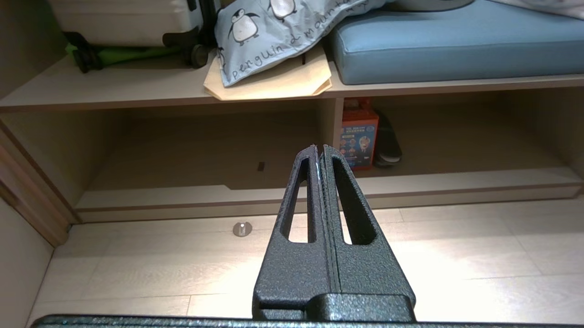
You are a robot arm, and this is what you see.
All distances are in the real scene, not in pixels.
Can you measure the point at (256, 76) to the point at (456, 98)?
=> 0.949 metres
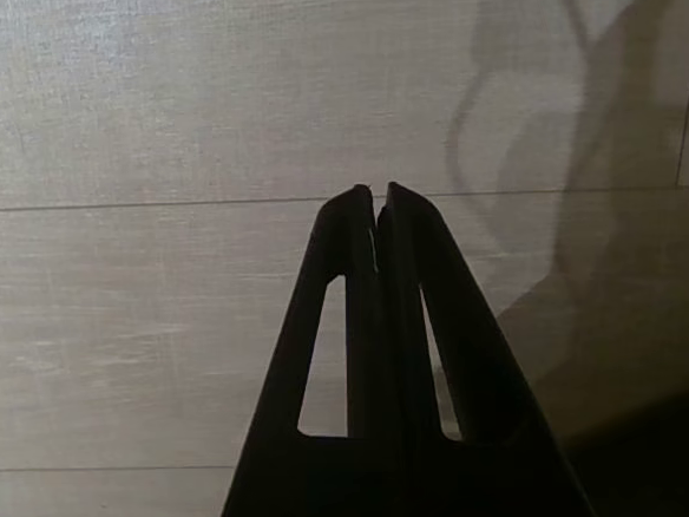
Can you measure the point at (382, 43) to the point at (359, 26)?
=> 0.015 metres
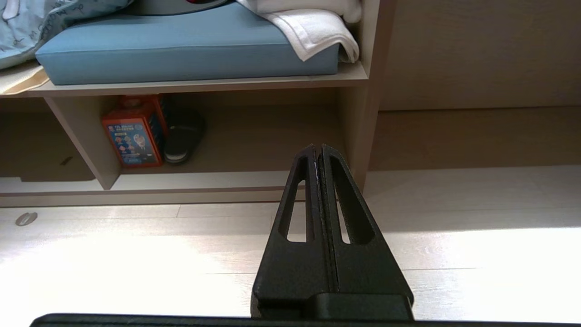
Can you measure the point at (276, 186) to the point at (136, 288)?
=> 0.472 metres
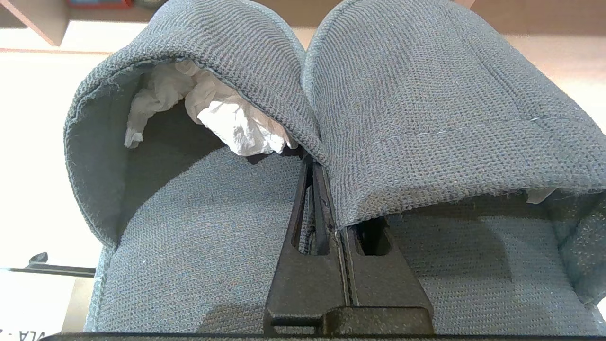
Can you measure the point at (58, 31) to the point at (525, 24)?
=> 1.082 metres
